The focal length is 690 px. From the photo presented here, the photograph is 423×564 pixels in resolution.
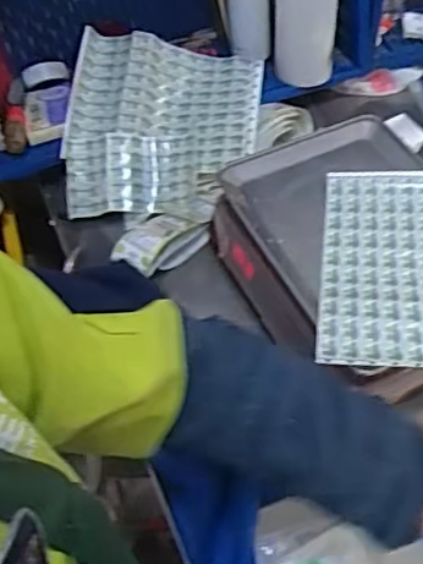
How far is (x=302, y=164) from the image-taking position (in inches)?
32.76

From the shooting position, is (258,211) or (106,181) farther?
(106,181)

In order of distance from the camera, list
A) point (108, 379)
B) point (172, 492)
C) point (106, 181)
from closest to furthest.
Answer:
point (108, 379) → point (172, 492) → point (106, 181)

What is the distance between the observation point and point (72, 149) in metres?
0.904

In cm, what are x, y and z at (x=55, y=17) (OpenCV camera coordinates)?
(-22.9, -39.1, 101.5)

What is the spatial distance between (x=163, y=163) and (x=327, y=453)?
0.552m

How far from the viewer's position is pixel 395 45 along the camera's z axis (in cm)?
107.8

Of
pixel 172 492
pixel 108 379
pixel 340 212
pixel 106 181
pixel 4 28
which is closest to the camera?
pixel 108 379

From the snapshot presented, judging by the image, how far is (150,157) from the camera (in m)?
0.922

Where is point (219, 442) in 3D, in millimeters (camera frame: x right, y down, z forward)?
(6, 108, 483)

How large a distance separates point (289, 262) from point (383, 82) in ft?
1.551

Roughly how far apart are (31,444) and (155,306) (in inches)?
5.55

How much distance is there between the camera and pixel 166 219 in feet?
2.880

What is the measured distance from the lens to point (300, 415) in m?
0.464

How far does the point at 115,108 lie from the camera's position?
3.076 ft

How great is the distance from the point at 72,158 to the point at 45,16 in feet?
0.857

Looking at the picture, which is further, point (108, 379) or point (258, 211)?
point (258, 211)

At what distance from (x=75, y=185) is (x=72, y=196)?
1.5 cm

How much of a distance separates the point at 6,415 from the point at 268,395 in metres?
0.199

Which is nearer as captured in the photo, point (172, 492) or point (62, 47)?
point (172, 492)

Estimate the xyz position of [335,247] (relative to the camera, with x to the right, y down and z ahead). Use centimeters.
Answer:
(13.8, -3.9, 75.5)

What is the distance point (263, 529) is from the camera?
26.81 inches

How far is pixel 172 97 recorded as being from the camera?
95.4 centimetres
